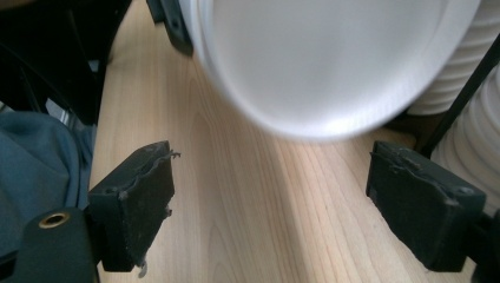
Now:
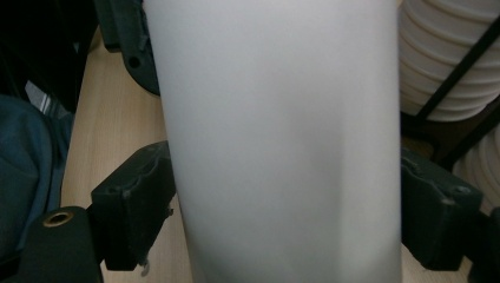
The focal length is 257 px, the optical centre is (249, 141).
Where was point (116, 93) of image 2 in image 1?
[132, 104]
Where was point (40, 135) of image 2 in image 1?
[68, 142]
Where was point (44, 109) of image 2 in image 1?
[62, 124]
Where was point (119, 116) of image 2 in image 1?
[136, 123]
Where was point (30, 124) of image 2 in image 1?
[59, 133]
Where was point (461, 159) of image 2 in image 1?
[437, 147]
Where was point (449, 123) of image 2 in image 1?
[429, 116]
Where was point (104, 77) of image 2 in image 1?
[121, 90]
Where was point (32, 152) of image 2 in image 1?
[62, 157]
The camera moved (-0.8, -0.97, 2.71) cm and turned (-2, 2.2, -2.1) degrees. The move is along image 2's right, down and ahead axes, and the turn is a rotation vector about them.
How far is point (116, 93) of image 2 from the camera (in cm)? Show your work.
In image 1: (132, 104)
Lens distortion: small
With the camera's turn undone = (132, 104) rotated by (2, -2.2, 2.1) degrees = (121, 89)
Disparity in x = 121 - 116 = 5 px, too small to triangulate
Depth: about 28.1 cm
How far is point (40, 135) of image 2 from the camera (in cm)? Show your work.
In image 1: (68, 142)
Lens distortion: small
With the camera's turn undone = (68, 142) rotated by (2, -2.2, 2.1) degrees = (53, 126)
Disparity in x = 53 - 40 = 13 px
Pixels from centre = 53 - 249 = -196 px
Depth = (focal length * move right - pixels from centre * move ahead) / disparity = (257 * (-0.8) - (-196) * 2.71) / 13 = (-205.6 - (-531.16)) / 13 = 325.56 / 13 = 25.0 cm
